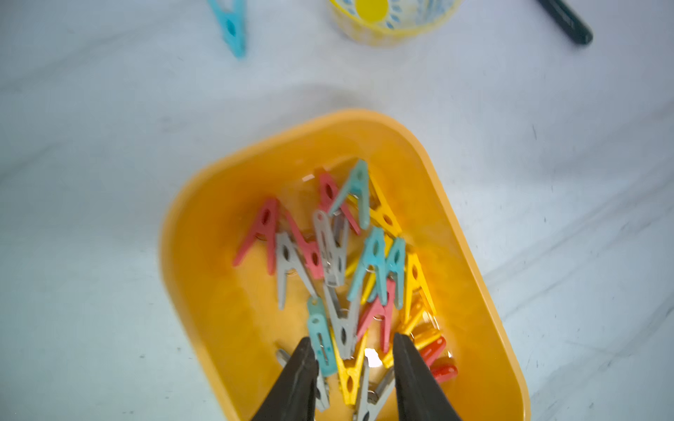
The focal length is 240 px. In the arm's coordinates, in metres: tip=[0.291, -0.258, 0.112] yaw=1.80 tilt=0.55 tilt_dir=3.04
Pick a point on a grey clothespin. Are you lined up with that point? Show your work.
Grey clothespin: pixel (289, 262)
Where the gripper would land: (325, 290)
Gap right in the picture ≈ -0.025 m
Gap up in the picture ≈ 0.019 m
Picture right, in the arm's axes = (cos(yaw), sin(yaw)) = (cos(1.80), sin(1.80)) = (-0.227, 0.974)
Picture up, in the arm's axes = (-sin(yaw), cos(yaw)) = (-0.974, -0.227)
Move = gap right * picture right + gap up * picture up = -0.025 * (-0.227, 0.974) + 0.019 * (-0.974, -0.227) = (-0.013, -0.029) m
Goal = tip + move = (0.291, -0.258) + (-0.013, -0.029) = (0.278, -0.287) m
Length of the move = sqrt((-0.013)^2 + (-0.029)^2) = 0.032 m
Lined up (within 0.02 m)? 0.032 >= 0.02, so no
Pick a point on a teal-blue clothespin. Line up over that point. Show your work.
Teal-blue clothespin: pixel (356, 186)
Where the gripper would land: (325, 290)
Gap right in the picture ≈ 0.021 m
Gap up in the picture ≈ 0.070 m
Picture right, in the arm's axes = (cos(yaw), sin(yaw)) = (cos(1.80), sin(1.80)) = (-0.227, 0.974)
Picture up, in the arm's axes = (-sin(yaw), cos(yaw)) = (-0.974, -0.227)
Move = gap right * picture right + gap up * picture up = 0.021 * (-0.227, 0.974) + 0.070 * (-0.974, -0.227) = (-0.073, 0.005) m
Goal = tip + move = (0.291, -0.258) + (-0.073, 0.005) = (0.218, -0.253) m
Length of the move = sqrt((-0.073)^2 + 0.005^2) = 0.073 m
Lined up already (within 0.02 m)? 0.073 >= 0.02, so no
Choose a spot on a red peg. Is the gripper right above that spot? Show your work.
Red peg: pixel (377, 310)
Where the gripper would land: (325, 290)
Gap right in the picture ≈ 0.040 m
Gap up in the picture ≈ -0.015 m
Picture right, in the arm's axes = (cos(yaw), sin(yaw)) = (cos(1.80), sin(1.80)) = (-0.227, 0.974)
Picture up, in the arm's axes = (-sin(yaw), cos(yaw)) = (-0.974, -0.227)
Move = gap right * picture right + gap up * picture up = 0.040 * (-0.227, 0.974) + (-0.015) * (-0.974, -0.227) = (0.006, 0.042) m
Goal = tip + move = (0.291, -0.258) + (0.006, 0.042) = (0.297, -0.216) m
Length of the move = sqrt(0.006^2 + 0.042^2) = 0.042 m
Lined up (within 0.02 m)? 0.042 >= 0.02, so no
